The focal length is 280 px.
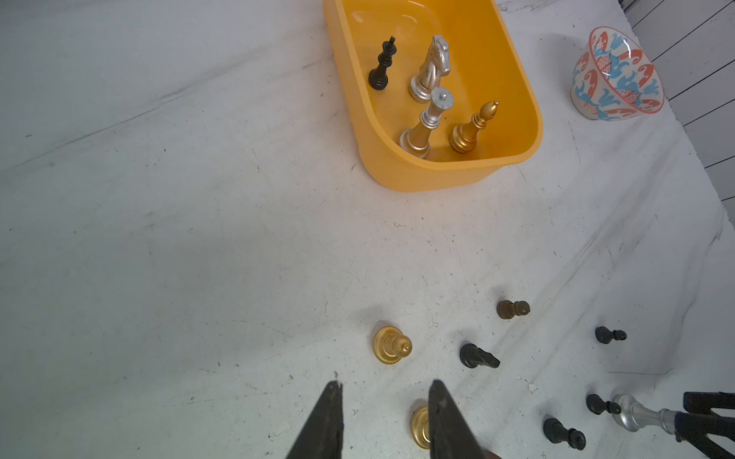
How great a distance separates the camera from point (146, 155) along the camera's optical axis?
203mm

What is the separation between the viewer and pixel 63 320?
0.545ft

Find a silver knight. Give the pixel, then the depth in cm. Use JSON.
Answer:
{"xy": [429, 68], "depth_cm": 26.2}

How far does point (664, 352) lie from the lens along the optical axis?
0.936 feet

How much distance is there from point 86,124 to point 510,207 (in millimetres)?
352

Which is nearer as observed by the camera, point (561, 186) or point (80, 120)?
point (80, 120)

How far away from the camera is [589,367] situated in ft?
0.832

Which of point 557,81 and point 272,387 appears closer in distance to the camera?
point 272,387

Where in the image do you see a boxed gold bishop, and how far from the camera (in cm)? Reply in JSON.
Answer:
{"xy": [469, 130], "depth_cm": 26.4}

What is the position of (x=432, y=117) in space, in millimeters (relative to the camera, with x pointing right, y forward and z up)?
(51, 218, 82)

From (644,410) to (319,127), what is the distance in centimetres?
37.0

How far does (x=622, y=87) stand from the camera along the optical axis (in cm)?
36.6

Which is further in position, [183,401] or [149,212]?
[149,212]

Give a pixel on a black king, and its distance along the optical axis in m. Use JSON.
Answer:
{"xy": [381, 64], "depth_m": 0.256}

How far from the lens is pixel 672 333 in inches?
11.70

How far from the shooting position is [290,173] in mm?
228

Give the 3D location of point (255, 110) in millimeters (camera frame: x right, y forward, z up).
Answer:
(-92, 236, 92)

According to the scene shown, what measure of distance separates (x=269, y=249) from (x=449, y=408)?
164 millimetres

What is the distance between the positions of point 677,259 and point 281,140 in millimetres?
487

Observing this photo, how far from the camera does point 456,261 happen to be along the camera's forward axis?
24.7 cm
